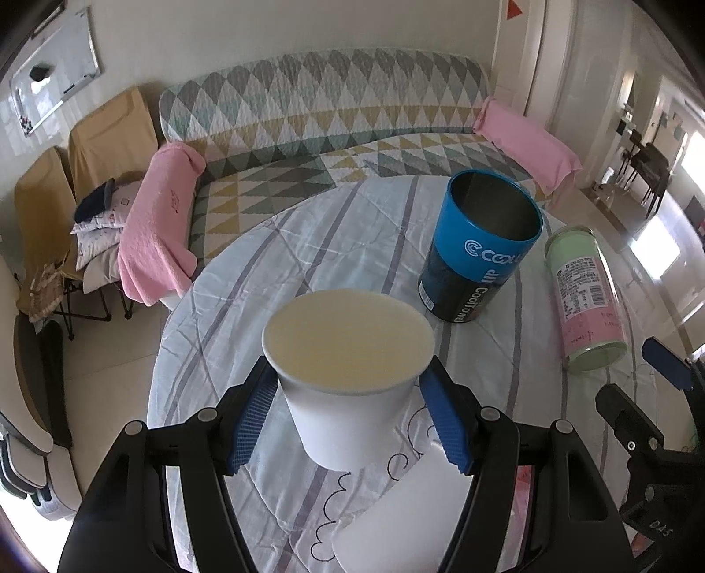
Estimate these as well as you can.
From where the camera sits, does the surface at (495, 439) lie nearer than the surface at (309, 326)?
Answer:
Yes
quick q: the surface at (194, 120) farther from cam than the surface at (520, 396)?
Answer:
Yes
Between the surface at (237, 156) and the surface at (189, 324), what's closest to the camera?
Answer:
The surface at (189, 324)
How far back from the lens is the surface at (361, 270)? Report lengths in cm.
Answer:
Roughly 24.3 centimetres
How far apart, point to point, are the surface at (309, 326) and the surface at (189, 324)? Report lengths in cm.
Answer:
Roughly 16.3 centimetres
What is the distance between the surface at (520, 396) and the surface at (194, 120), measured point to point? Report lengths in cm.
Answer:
Roughly 120.0 centimetres
